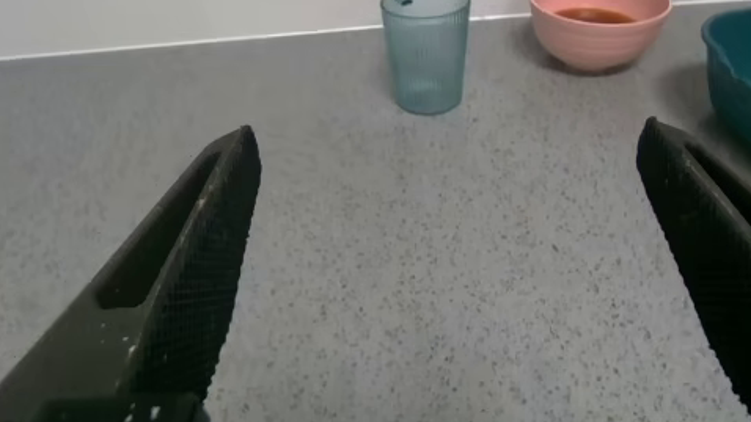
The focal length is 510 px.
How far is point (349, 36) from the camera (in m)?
0.67
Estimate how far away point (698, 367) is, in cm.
29.8
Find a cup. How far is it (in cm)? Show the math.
Position in the image: (426, 47)
Edges: (387, 49), (465, 49)
Size in pixels = 465 - 387 = 78 px
Real size ~ 7.4 cm
Distance from the camera = focal length * real size / size in pixels = 510 * 7.4 / 78 = 48.4 cm
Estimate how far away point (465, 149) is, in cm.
47.1
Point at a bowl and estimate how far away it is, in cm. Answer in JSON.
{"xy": [600, 33], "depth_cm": 49.7}
